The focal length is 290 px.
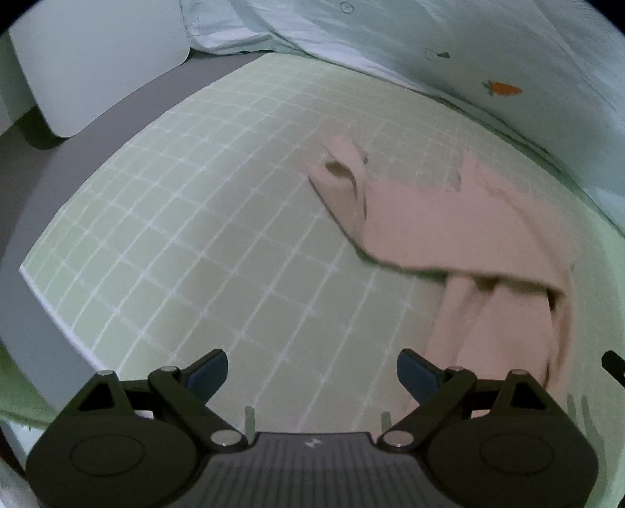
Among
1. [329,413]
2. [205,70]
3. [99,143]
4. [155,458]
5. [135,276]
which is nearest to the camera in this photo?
[155,458]

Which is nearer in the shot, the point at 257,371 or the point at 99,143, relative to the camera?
the point at 257,371

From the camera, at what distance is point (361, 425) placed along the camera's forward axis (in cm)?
19.8

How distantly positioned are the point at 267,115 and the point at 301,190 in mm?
172

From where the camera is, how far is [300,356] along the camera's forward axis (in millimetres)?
222

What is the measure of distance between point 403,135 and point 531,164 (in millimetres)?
285

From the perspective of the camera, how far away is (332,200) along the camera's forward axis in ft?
0.97

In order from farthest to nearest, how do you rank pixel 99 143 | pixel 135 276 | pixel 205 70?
1. pixel 205 70
2. pixel 99 143
3. pixel 135 276

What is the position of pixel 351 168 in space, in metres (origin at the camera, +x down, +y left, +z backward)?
(-0.125, -0.047, -0.313)

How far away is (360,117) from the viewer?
390 mm

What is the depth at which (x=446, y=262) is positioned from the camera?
259mm

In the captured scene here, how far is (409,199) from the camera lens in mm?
310

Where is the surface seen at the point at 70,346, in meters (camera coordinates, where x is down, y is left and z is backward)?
(0.067, 0.234, -0.203)

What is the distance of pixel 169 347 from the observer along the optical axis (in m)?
0.22

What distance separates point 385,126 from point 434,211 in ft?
0.57

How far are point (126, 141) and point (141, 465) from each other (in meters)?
0.47

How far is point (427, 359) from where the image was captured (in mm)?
223

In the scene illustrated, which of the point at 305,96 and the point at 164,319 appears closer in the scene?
the point at 164,319

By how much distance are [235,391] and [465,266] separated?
0.768 ft

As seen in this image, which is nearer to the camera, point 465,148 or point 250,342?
point 250,342

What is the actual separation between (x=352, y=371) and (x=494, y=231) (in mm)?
219

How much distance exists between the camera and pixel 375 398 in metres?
0.21

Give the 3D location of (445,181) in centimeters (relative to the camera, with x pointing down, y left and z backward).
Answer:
(-12.6, -17.8, -33.5)
